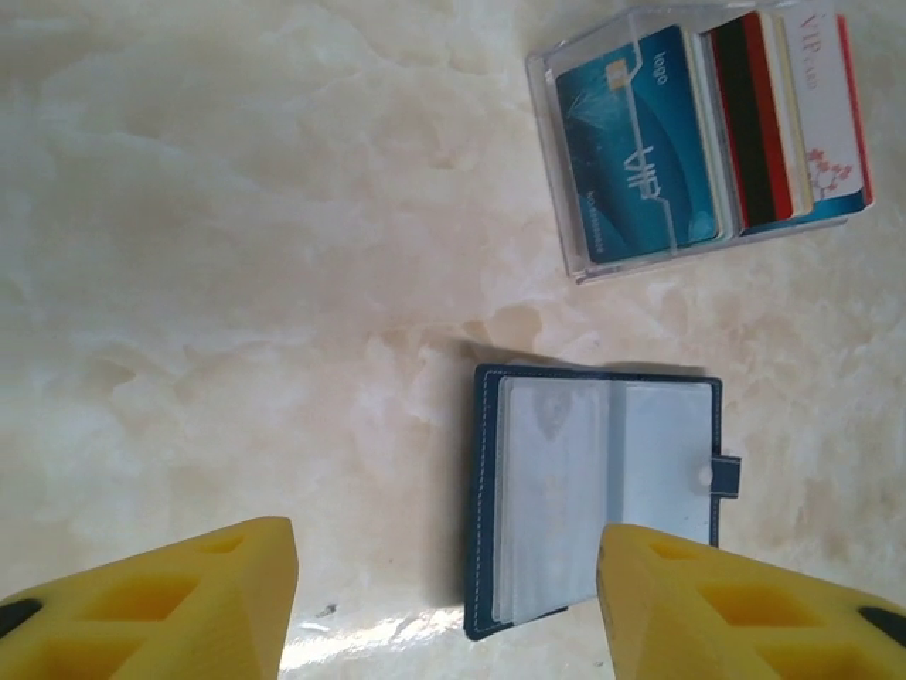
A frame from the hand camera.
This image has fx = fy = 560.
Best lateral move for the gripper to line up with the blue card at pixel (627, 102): right.
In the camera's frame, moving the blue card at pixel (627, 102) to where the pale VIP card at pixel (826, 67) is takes 8.8 centimetres to the right, 1.8 centimetres up and 0.5 centimetres forward.
